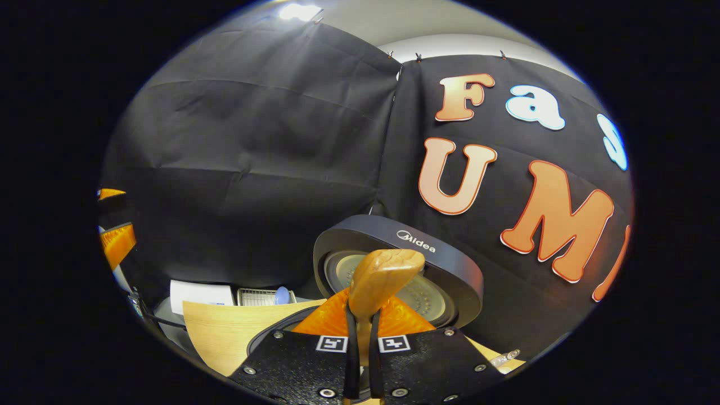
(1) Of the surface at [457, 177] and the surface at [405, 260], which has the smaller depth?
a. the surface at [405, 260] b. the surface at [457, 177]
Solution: a. the surface at [405, 260]
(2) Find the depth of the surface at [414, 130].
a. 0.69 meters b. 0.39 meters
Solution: a. 0.69 meters
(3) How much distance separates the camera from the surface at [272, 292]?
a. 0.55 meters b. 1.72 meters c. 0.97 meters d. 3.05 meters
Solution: c. 0.97 meters
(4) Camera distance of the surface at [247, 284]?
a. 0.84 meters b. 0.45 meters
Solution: a. 0.84 meters
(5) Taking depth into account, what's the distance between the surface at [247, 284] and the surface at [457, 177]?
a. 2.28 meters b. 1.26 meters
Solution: b. 1.26 meters
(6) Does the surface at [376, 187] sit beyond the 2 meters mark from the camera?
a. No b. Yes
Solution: a. No
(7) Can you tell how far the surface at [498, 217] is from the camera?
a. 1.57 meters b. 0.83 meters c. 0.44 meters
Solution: c. 0.44 meters
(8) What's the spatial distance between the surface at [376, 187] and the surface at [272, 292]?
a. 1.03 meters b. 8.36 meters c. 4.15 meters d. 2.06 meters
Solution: a. 1.03 meters
